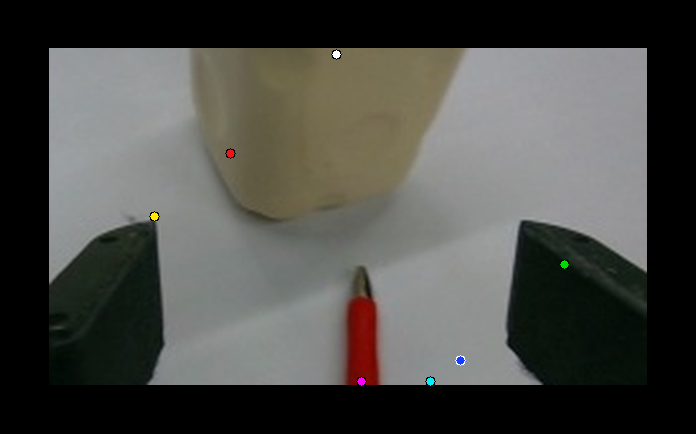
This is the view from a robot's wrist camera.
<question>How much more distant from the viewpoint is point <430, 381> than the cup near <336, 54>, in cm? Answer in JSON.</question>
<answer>{"value_cm": 3.2}</answer>
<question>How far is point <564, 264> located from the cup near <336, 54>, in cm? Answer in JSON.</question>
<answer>{"value_cm": 10.5}</answer>
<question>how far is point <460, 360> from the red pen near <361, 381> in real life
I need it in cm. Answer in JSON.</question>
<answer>{"value_cm": 4.3}</answer>
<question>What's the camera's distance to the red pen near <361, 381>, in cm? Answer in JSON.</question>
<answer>{"value_cm": 18.5}</answer>
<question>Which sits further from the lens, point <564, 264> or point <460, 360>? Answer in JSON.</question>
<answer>{"value": "point <460, 360>"}</answer>
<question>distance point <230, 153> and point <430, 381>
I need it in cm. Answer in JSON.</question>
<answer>{"value_cm": 11.1}</answer>
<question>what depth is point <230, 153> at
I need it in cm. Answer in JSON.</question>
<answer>{"value_cm": 20.6}</answer>
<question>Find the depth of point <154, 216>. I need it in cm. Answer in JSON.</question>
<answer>{"value_cm": 21.7}</answer>
